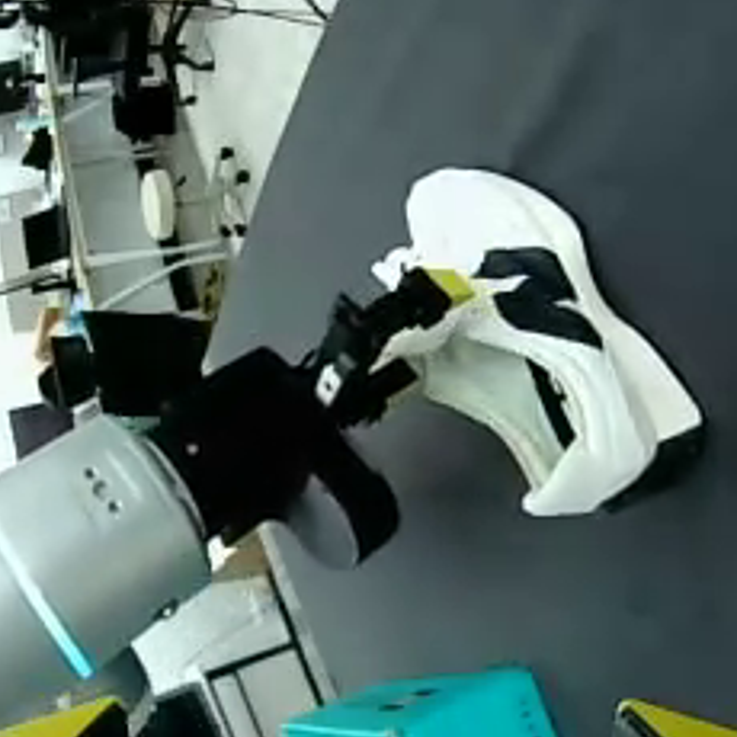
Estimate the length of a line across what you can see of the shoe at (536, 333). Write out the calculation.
Actual span: about 12.7 cm
Endpoints: (452, 407), (595, 282)
Span in pixels = sqrt((595 - 452)^2 + (407 - 282)^2) = 190 px
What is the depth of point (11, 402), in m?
3.277
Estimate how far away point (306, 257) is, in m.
0.802
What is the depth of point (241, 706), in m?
3.271
